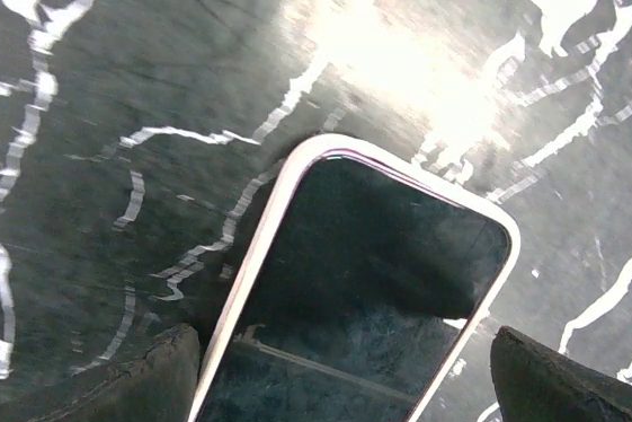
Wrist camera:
From where the picture was taken, the black phone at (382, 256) is about 14.5 centimeters away.
The side of the gripper that the black phone is on is the right.
